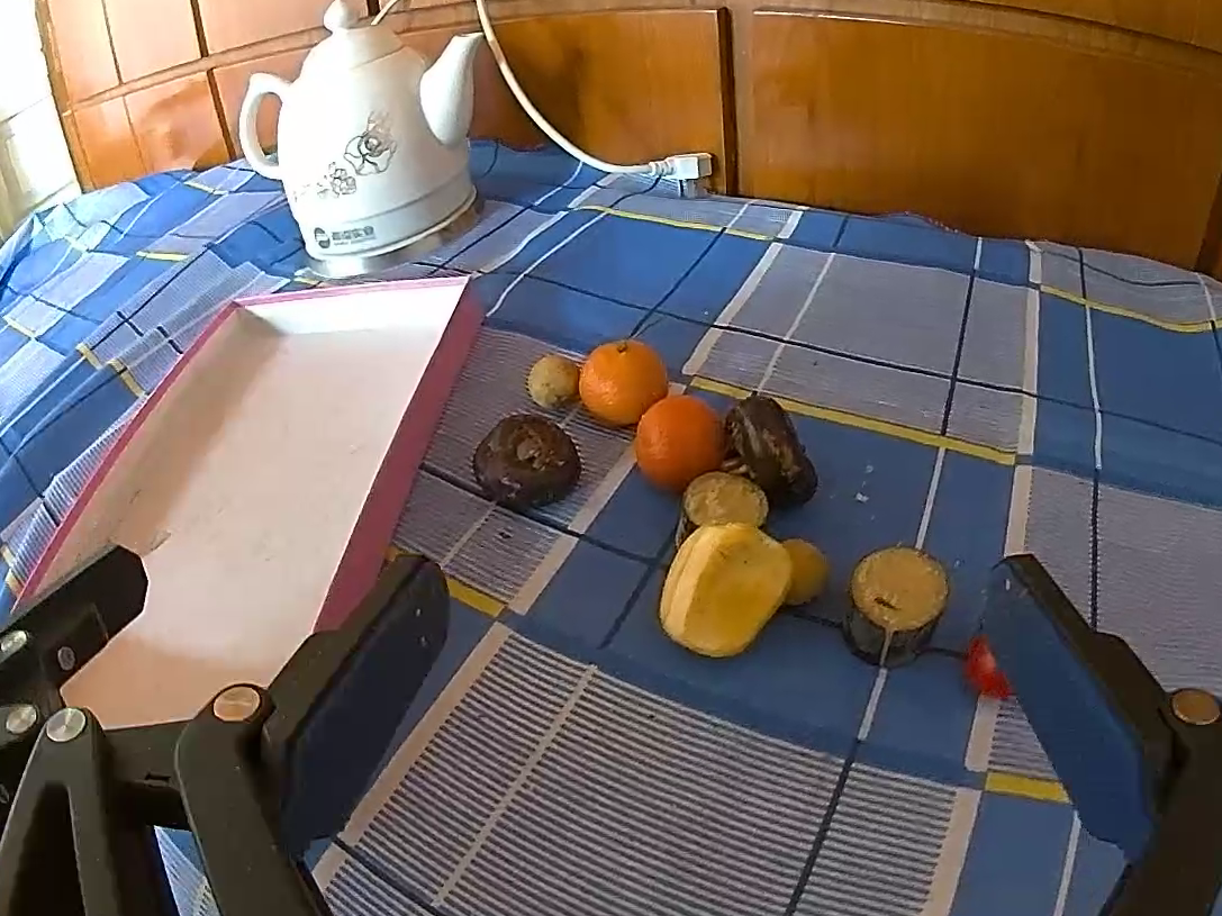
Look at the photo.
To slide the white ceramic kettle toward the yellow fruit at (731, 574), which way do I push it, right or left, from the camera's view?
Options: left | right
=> right
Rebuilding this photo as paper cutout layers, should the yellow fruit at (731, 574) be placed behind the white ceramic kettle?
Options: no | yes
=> no
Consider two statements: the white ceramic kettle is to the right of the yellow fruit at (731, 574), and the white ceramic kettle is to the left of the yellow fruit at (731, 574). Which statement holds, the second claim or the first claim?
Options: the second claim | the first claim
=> the second claim
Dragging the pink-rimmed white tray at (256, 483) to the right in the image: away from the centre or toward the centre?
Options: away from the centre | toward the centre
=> toward the centre
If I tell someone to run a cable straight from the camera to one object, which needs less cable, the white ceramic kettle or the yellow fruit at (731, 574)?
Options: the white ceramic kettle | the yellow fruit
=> the yellow fruit
